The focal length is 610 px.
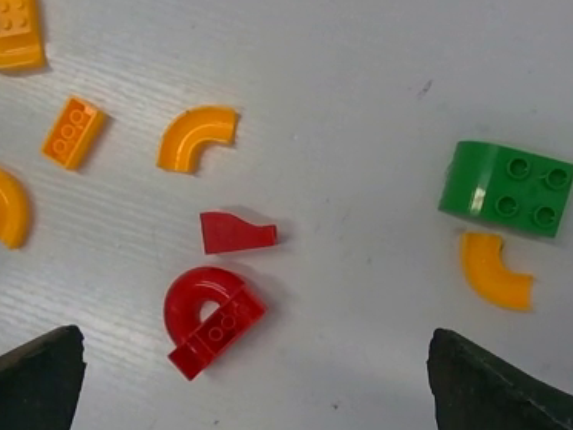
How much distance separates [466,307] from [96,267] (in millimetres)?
175

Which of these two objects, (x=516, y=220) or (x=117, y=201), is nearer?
(x=516, y=220)

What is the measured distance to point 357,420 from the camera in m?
0.275

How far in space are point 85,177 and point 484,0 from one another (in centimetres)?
19.9

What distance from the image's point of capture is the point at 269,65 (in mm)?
282

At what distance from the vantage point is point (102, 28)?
29.1 cm

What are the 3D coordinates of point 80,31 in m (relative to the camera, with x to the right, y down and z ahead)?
(-0.098, -0.087, 0.292)

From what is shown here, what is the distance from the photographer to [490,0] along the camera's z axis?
273mm

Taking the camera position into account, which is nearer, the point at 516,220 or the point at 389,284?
the point at 516,220

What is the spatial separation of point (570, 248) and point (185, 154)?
0.178 m

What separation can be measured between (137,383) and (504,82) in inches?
8.64

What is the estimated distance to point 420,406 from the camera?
27.2 cm

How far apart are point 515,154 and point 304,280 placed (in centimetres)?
10.5

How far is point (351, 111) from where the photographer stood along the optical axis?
278 mm

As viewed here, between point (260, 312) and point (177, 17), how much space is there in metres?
0.142

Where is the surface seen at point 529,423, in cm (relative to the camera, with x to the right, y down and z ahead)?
(3.6, 3.1, 8.8)

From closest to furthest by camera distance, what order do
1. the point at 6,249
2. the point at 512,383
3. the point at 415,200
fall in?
1. the point at 512,383
2. the point at 415,200
3. the point at 6,249

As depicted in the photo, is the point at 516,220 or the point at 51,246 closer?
the point at 516,220

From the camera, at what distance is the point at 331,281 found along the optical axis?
0.278 meters

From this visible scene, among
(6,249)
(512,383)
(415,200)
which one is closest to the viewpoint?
(512,383)

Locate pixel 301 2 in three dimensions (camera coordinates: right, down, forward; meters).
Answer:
(0.007, -0.096, 0.281)

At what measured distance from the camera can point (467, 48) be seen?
0.273 meters

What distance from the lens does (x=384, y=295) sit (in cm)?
27.5
